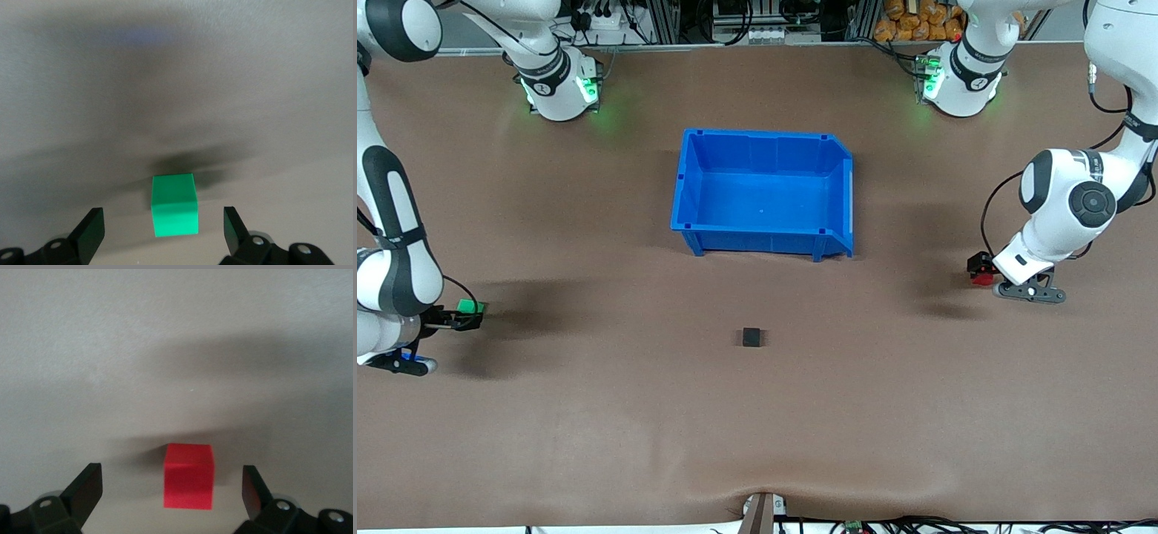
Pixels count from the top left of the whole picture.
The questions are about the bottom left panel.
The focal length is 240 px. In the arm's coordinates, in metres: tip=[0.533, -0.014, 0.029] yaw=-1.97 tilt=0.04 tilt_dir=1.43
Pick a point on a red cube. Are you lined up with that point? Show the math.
Red cube: pixel (189, 476)
Spot straight below the gripper: (172, 480)
Gap right in the image ≈ 0.012 m
Gap up in the image ≈ 0.005 m
Image right, in the arm's axes = (cos(yaw), sin(yaw)) = (cos(-1.97), sin(-1.97)) = (-0.389, -0.921)
Image up, in the arm's axes = (-sin(yaw), cos(yaw)) = (0.921, -0.389)
Move = gap right × image right + gap up × image up = 0.012 × (-0.389, -0.921) + 0.005 × (0.921, -0.389) = (0.000, -0.013) m
Target = tip + move = (0.533, -0.014) + (0.000, -0.013) = (0.533, -0.027) m
Distance to move = √(0.000² + (-0.013)²) = 0.013 m
Lined up (within 0.02 m)? 0.013 < 0.02, so yes
